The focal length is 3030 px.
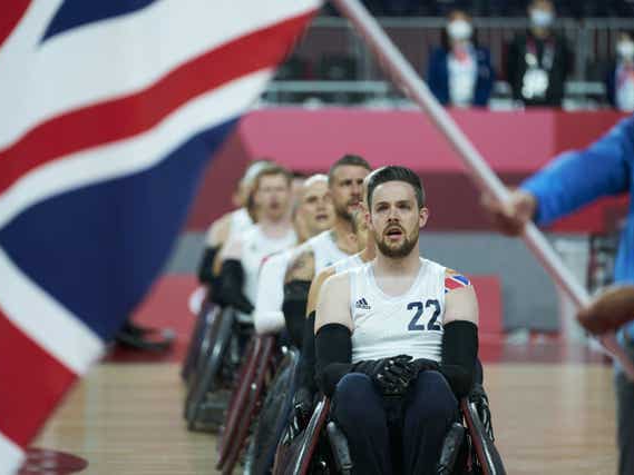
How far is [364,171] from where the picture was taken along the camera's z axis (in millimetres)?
12390

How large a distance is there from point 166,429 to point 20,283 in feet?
35.1

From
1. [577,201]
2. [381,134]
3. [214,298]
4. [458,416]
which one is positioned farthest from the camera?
[381,134]

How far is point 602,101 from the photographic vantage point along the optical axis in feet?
103

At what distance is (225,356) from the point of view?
664 inches

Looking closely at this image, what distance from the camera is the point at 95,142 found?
20.8ft

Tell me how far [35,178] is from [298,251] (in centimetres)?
645

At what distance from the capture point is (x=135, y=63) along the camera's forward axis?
6404 mm

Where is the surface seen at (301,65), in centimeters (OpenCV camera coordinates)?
(-16, -182, 3195)

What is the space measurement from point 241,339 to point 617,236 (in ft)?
41.0

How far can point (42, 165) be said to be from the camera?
6.33m

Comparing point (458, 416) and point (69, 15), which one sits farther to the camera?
point (458, 416)

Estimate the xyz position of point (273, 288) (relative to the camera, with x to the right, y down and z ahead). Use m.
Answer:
(-0.19, 0.23, 13.33)

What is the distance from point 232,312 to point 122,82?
9812mm

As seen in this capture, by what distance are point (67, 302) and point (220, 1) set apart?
758mm

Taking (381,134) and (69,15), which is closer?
(69,15)

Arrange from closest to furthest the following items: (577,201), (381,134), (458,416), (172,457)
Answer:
(577,201) → (458,416) → (172,457) → (381,134)

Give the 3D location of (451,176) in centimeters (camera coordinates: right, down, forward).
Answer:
(130, -59, 2924)

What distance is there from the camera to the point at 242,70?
6454 mm

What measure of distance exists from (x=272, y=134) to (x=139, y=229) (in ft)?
73.1

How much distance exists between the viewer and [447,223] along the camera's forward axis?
29932 mm

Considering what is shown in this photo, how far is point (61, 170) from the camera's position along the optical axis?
249 inches

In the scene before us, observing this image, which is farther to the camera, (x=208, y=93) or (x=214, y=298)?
(x=214, y=298)
